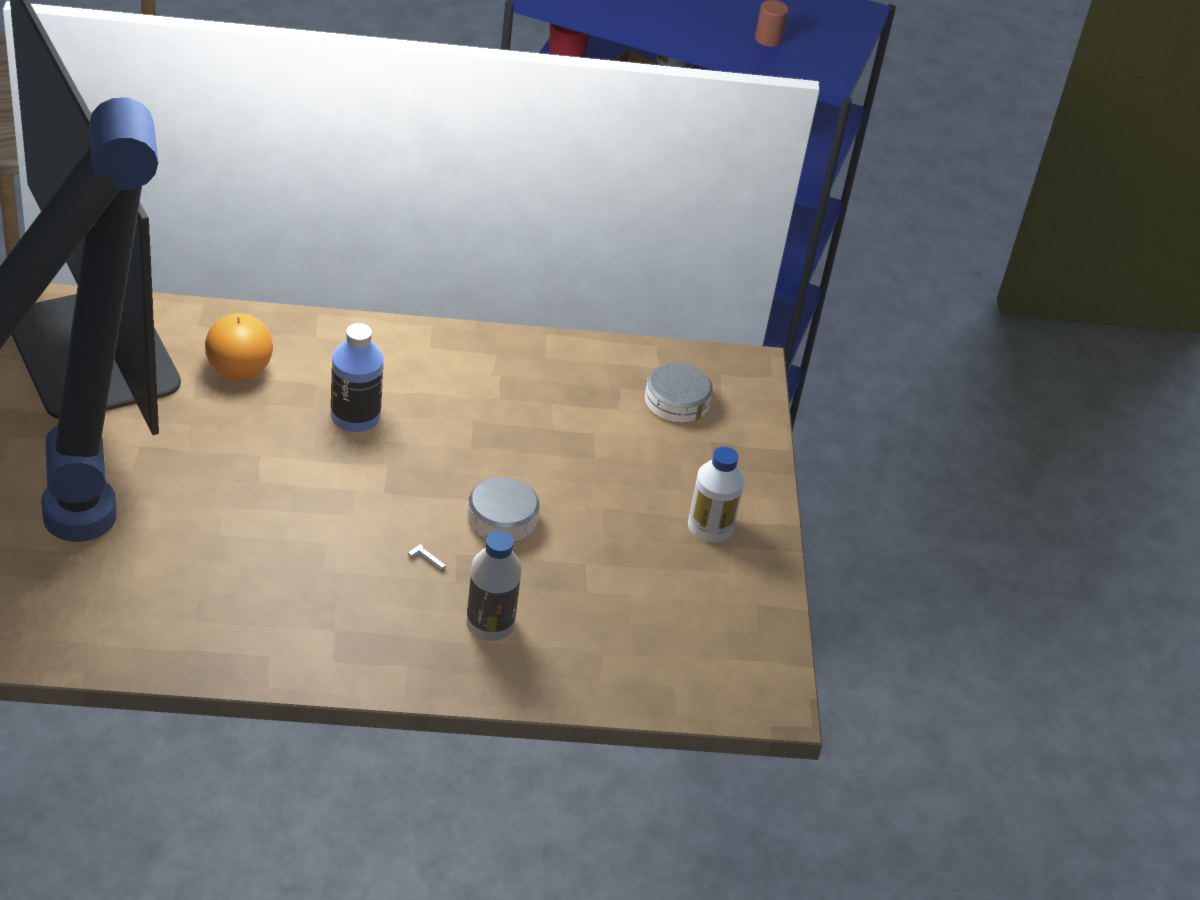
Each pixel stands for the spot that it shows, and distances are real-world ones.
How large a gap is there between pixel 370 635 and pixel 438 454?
0.309m

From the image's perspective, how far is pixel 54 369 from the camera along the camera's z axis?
255.4 centimetres

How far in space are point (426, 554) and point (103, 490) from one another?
0.381m

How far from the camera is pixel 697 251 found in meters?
2.903

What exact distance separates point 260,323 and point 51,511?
0.379 metres

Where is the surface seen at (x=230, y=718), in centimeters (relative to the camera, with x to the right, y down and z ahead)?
(-61.1, 44.4, 339.1)

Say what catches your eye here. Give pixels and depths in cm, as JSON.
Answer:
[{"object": "can", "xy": [503, 508], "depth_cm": 243.3}, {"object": "bottle", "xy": [356, 381], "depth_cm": 249.1}]

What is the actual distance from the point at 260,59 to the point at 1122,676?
194.0cm

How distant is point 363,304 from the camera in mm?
2971

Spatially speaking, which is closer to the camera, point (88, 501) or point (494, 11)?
point (88, 501)

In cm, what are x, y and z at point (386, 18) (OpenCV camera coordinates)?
(-51.8, -104.7, 497.6)

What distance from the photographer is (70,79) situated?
2334mm

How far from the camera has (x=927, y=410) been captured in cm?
415.4

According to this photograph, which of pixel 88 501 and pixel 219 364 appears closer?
pixel 88 501

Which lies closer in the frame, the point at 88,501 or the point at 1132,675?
the point at 88,501

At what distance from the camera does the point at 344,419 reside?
253.8 centimetres

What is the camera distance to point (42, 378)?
2540mm

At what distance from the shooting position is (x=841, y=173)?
4722 mm
